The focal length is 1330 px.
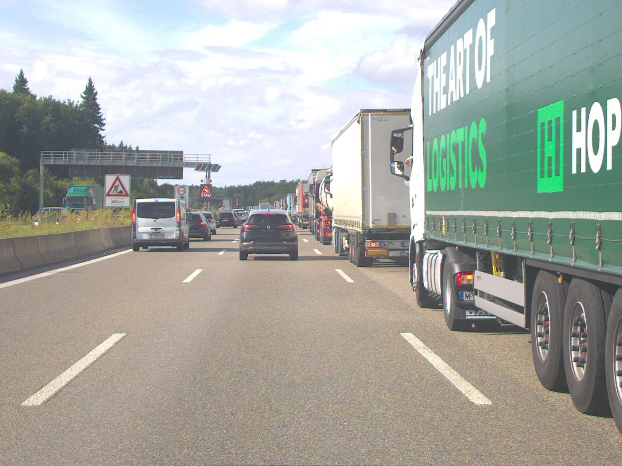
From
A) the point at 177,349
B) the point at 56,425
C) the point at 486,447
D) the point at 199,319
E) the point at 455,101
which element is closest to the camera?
the point at 486,447

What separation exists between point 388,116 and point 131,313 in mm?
14203

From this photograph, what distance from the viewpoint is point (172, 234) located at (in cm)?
4870

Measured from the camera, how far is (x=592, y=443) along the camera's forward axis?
8.84m

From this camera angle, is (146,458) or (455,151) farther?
(455,151)

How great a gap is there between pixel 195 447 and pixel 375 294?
15501mm

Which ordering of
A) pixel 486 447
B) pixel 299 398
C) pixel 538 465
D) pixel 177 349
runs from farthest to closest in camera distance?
pixel 177 349, pixel 299 398, pixel 486 447, pixel 538 465

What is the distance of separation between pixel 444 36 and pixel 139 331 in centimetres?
572

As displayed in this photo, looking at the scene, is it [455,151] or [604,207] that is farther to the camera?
[455,151]

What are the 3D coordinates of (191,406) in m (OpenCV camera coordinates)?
(-0.94, 1.36, 10.46)

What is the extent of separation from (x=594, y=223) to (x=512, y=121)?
10.8ft

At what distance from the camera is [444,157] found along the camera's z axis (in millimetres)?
18242

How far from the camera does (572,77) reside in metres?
10.2

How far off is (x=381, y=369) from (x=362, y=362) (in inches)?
31.6

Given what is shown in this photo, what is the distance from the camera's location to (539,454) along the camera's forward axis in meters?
8.52

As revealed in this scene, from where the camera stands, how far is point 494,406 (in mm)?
10468

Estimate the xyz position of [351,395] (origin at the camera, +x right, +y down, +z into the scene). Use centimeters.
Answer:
(33, 135, 1108)

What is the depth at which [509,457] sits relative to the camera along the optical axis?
8.28 m

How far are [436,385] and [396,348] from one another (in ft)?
10.2

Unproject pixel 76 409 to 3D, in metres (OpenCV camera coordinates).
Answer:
(-1.82, 1.36, 10.29)

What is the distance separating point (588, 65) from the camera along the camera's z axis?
949cm

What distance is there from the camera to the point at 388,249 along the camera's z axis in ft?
108

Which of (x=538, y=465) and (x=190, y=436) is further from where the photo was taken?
(x=190, y=436)
